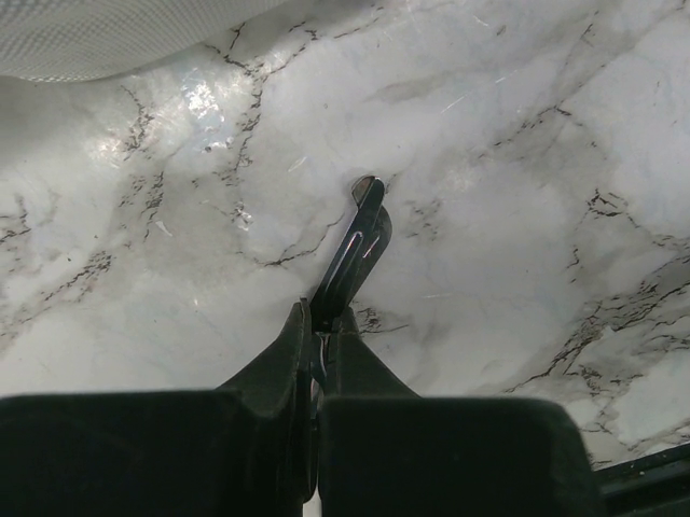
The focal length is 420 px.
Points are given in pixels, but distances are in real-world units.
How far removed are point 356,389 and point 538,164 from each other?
0.328 feet

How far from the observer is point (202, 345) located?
0.158m

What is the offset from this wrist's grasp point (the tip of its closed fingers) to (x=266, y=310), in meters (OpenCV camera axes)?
(-0.023, -0.002, 0.003)

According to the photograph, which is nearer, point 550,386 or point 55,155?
point 55,155

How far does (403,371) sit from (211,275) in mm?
81

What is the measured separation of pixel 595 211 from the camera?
14.1 centimetres

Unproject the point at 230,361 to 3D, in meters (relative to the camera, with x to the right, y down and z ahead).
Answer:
(-0.045, 0.037, 0.161)

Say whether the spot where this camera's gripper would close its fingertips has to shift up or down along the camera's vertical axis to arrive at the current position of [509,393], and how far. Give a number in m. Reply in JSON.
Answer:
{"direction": "down", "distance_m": 0.034}

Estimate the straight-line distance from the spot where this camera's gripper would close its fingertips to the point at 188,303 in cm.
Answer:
5.1

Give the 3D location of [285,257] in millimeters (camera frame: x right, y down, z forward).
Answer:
(-22, -2, 145)

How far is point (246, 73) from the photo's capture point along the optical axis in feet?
0.403

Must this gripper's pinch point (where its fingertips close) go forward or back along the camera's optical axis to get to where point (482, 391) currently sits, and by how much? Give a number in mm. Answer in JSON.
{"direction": "forward", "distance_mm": 20}

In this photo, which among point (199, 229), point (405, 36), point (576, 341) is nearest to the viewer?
point (405, 36)

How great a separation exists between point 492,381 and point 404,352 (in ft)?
0.126

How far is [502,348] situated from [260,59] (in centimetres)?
13.1

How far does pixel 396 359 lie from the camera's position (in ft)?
0.531

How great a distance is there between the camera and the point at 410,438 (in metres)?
0.031

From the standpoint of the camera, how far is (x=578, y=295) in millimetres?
153

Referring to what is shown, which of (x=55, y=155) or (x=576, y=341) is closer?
(x=55, y=155)

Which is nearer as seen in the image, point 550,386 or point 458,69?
point 458,69

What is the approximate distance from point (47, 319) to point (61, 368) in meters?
0.022

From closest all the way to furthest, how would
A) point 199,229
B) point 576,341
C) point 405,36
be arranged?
1. point 405,36
2. point 199,229
3. point 576,341

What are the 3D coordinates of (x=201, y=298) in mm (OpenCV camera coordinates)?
(-52, 13, 150)

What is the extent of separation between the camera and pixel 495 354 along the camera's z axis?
0.162 meters

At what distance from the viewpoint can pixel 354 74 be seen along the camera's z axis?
12.4 centimetres

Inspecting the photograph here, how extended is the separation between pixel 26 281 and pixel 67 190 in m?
0.039

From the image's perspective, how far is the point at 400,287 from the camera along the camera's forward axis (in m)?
0.150
